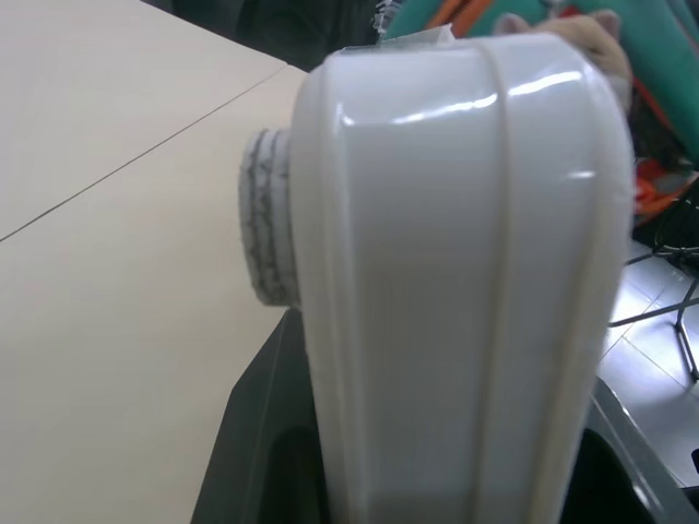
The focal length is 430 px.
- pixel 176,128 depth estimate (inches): 17
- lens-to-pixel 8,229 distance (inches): 11
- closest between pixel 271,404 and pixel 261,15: pixel 271,404
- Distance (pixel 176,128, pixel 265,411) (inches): 17
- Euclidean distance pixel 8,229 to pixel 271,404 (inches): 12
